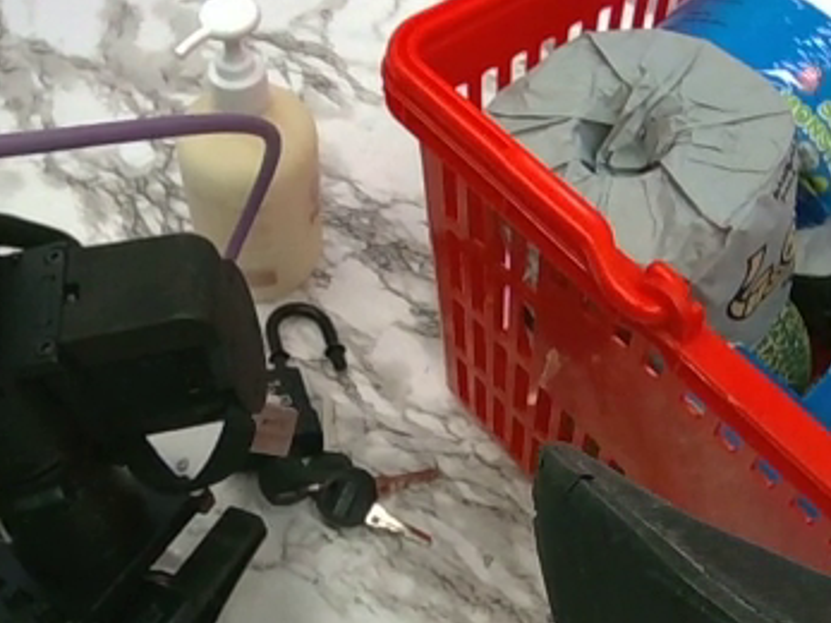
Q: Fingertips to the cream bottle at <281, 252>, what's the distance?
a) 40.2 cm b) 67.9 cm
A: a
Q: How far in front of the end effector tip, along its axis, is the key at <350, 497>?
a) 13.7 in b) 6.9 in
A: b
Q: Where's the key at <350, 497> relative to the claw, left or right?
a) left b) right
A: b
